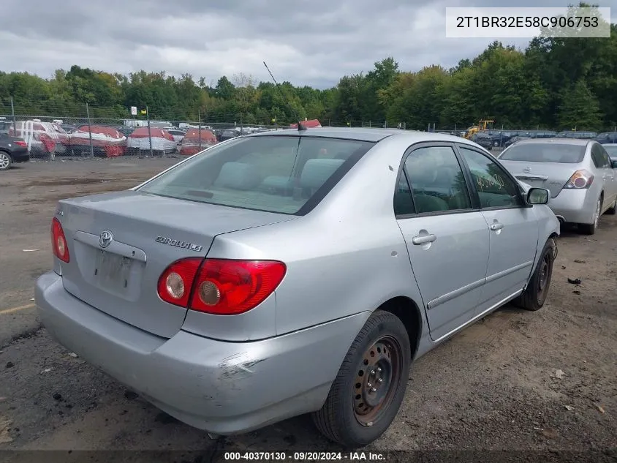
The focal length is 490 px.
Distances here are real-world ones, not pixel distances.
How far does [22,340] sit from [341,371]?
2693 mm

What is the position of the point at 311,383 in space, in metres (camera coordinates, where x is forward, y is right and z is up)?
(2.15, 0.01, -0.66)

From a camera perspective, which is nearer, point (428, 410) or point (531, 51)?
point (428, 410)

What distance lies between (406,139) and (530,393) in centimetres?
182

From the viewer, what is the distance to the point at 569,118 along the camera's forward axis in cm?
5984

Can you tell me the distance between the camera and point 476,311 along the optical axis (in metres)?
3.52

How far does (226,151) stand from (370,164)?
1.19m

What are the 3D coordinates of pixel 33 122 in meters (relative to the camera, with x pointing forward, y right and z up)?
(21.19, -11.82, 4.68)

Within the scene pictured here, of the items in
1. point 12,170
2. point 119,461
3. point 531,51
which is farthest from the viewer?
point 531,51

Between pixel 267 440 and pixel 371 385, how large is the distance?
635mm

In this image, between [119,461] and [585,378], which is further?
[585,378]

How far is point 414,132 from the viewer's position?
337cm

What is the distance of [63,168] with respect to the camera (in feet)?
60.7

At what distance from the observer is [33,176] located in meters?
15.4

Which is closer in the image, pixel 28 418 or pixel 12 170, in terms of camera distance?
pixel 28 418

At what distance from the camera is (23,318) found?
409cm

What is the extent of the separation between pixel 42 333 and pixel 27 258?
101 inches

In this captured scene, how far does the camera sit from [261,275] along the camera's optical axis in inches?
77.7

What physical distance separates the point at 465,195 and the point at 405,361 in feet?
4.18

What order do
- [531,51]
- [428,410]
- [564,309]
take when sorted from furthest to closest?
[531,51], [564,309], [428,410]

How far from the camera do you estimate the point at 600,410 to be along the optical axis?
300 centimetres

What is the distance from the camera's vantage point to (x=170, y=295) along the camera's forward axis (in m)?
2.07

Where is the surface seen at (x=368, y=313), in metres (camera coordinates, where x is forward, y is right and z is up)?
(2.37, 0.29, -0.39)
